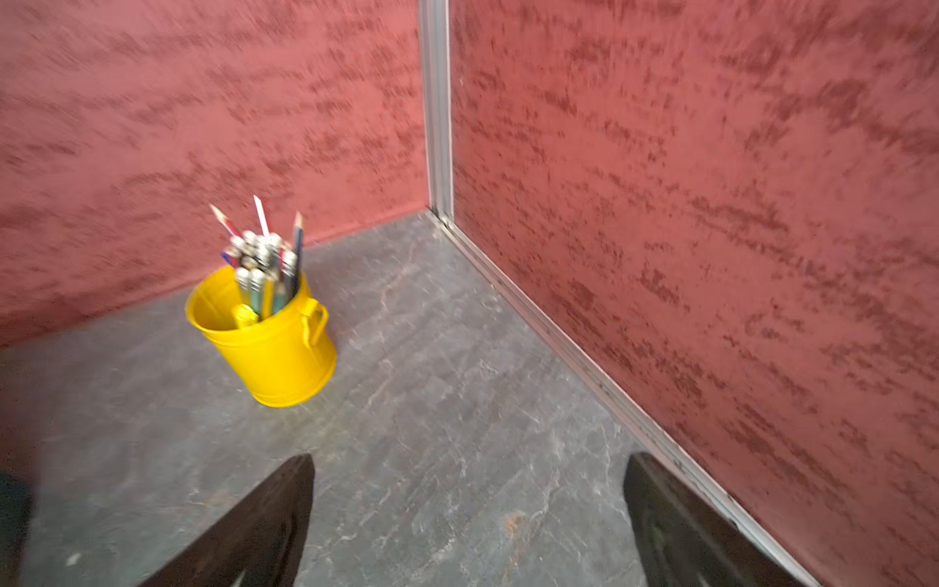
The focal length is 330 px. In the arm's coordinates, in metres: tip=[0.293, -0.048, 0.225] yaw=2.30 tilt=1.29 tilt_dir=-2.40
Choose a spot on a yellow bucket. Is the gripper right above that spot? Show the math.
Yellow bucket: pixel (269, 350)
Where the gripper would land: below the image
Error right in the image ≈ -0.178 m
Error up in the image ≈ 0.143 m
Image right, in the arm's axes = (cos(yaw), sin(yaw)) = (cos(2.30), sin(2.30)) = (-0.666, 0.746)
Image up, in the arm's axes = (-sin(yaw), cos(yaw)) = (-0.746, -0.666)
Move = error right × image right + error up × image up = -0.178 × (-0.666, 0.746) + 0.143 × (-0.746, -0.666) = (0.012, -0.228) m
Target = tip + move = (0.293, -0.048) + (0.012, -0.228) = (0.305, -0.276) m
Distance to move = √(0.012² + (-0.228)²) = 0.228 m
Lined up (within 0.02 m)? 0.228 ≥ 0.02, so no
